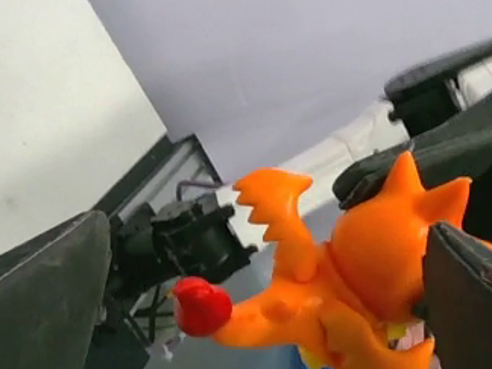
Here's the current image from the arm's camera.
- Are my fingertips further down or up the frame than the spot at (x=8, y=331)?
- Up
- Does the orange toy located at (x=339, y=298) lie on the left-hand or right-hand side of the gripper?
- Right!
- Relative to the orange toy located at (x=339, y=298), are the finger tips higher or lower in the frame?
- Higher
